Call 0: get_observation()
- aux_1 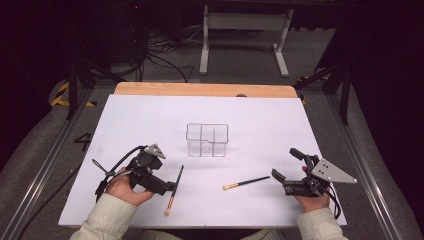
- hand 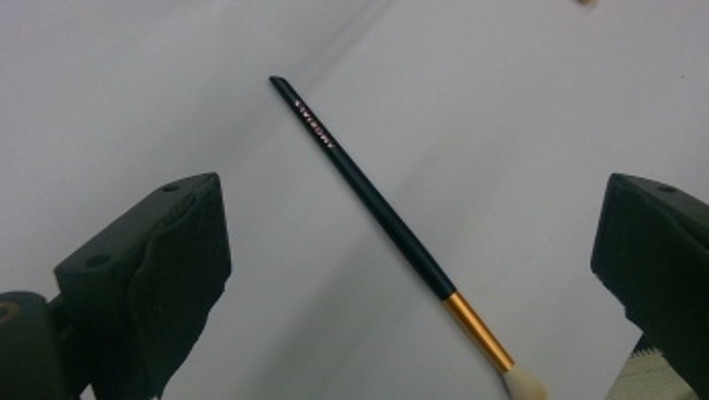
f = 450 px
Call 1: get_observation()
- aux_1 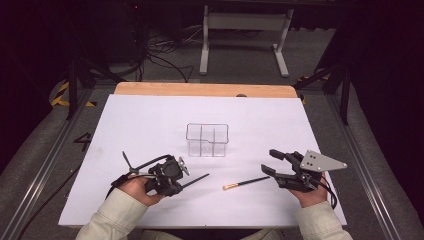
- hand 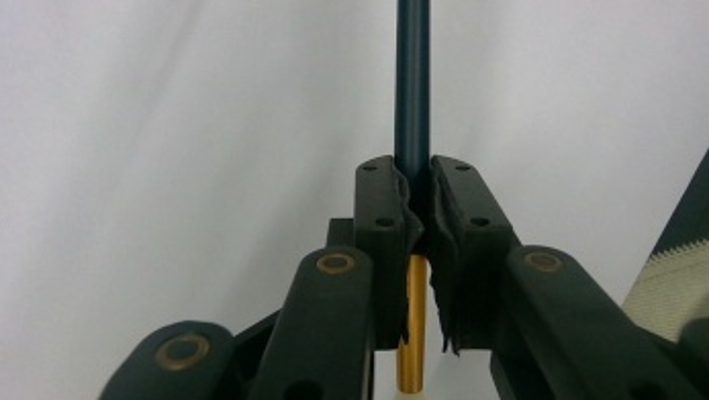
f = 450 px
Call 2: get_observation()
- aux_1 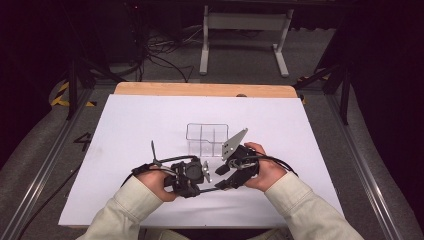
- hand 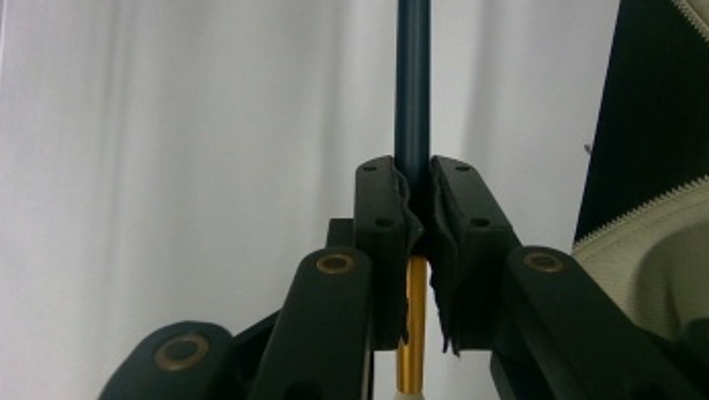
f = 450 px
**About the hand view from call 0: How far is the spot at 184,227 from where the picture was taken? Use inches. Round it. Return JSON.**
{"value_in": 3}

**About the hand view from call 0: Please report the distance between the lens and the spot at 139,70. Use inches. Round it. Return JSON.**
{"value_in": 7}

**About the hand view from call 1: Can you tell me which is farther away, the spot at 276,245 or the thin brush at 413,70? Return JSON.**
{"value": "spot at 276,245"}

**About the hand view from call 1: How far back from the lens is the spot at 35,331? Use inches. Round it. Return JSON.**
{"value_in": 6}

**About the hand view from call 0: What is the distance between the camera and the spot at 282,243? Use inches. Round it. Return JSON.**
{"value_in": 7}

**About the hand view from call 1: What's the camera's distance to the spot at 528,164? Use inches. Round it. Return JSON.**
{"value_in": 6}

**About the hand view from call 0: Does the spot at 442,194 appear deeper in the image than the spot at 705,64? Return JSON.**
{"value": false}

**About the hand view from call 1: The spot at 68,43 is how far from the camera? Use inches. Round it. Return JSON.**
{"value_in": 6}

